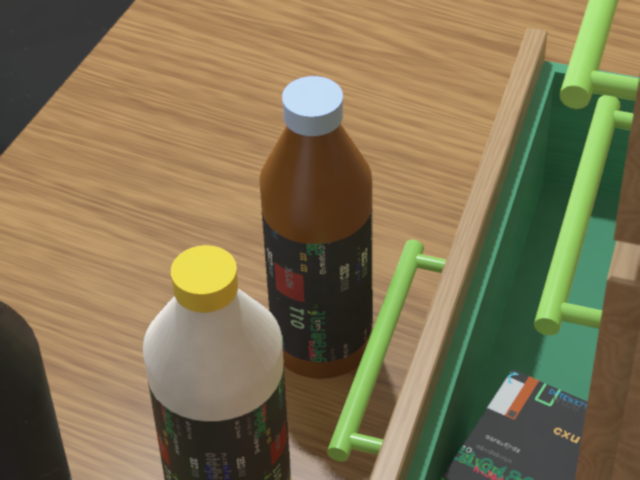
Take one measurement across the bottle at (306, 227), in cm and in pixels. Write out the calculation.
True size ≈ 5.8 cm
Edge pixels: (263, 229), (372, 225)
Apparent size = √((372 − 263)² + (229 − 225)²) = 109 px
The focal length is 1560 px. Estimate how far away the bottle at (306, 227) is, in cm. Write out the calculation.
Distance from the camera = focal length × true size / apparent size = 1560 × 5.8 / 109 = 83.0 cm
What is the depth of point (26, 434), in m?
0.593
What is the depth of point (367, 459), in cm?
84.9
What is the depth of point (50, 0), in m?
2.492
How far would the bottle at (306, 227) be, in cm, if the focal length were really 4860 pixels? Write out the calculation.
Distance from the camera = focal length × true size / apparent size = 4860 × 5.8 / 109 = 258.6 cm
